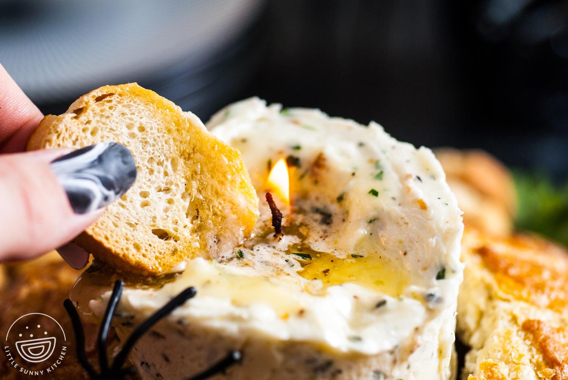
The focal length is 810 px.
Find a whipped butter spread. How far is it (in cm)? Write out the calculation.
Pixel: (326, 243)
Opposite edges: (79, 280), (460, 229)
Span in pixels = sqrt((460 - 79)^2 + (280 - 229)^2) = 384 px
Actual span ≈ 7.7 cm
Depth = focal length * actual span / span in pixels = 810 * 7.7 / 384 = 16.2 cm
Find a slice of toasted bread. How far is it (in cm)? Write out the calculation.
Pixel: (166, 184)
Opposite edges: (79, 98), (225, 249)
Span in pixels = sqrt((225 - 79)^2 + (249 - 98)^2) = 210 px
Actual span ≈ 4.1 cm
Depth = focal length * actual span / span in pixels = 810 * 4.1 / 210 = 15.8 cm
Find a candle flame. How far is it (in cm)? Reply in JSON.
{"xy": [280, 180], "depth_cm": 17.7}
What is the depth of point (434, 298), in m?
0.152
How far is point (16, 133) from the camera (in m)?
0.179
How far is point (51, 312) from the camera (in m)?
0.202
